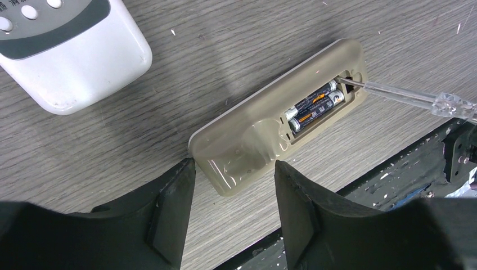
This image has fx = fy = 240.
Operator: In the camera image, which way does the gripper travel when it goes straight from the white remote over to the beige remote control: left or right?
Robot: right
Operator: In the camera image, which one lacks the other on its left side: the beige remote control or the white remote?
Robot: the white remote
